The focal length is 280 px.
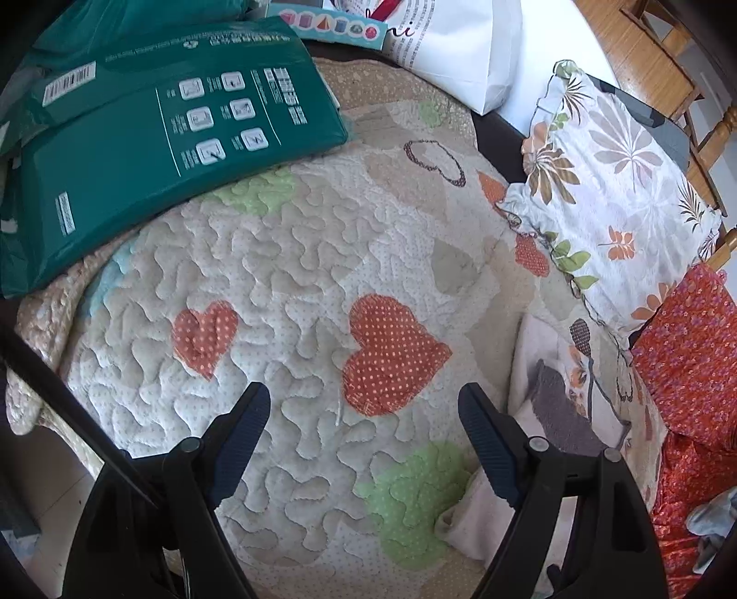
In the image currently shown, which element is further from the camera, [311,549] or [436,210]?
[436,210]

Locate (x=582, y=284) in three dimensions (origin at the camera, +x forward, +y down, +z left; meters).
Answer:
(0.392, -0.043, -0.387)

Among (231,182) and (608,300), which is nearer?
(231,182)

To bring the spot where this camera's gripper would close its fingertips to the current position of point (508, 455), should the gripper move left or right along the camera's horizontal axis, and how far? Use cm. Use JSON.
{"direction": "right", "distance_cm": 3.9}

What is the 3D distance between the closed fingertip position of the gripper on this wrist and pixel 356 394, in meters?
0.052

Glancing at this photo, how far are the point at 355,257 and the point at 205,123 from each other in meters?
0.170

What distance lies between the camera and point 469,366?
231mm

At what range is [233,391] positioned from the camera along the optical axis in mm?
145

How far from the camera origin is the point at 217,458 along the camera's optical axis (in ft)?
0.191

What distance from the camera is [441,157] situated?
0.385m

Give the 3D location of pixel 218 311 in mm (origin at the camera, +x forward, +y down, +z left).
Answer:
(159, 1, 90)

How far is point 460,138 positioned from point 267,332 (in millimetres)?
553

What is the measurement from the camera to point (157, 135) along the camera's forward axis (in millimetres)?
138

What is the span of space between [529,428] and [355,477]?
146 millimetres

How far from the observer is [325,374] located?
176mm

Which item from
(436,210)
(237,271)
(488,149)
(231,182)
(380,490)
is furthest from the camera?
(488,149)

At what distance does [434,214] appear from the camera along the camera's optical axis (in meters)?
0.305

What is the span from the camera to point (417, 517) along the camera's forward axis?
151mm

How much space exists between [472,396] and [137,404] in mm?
173

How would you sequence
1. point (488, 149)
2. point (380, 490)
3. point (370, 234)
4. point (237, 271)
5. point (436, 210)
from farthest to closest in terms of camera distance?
point (488, 149) > point (436, 210) > point (370, 234) > point (237, 271) > point (380, 490)

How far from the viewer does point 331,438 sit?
158mm

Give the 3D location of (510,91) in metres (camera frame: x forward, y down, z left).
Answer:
(0.452, -0.510, -0.342)

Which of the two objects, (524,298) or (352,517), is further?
(524,298)

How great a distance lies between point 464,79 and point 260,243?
0.506 metres

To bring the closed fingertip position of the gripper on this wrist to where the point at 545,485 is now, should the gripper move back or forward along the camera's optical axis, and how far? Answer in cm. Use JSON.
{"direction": "back", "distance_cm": 8.3}

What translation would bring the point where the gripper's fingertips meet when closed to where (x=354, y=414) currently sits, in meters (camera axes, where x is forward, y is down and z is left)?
(0.040, 0.032, 0.006)

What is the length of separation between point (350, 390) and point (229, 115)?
0.234 meters
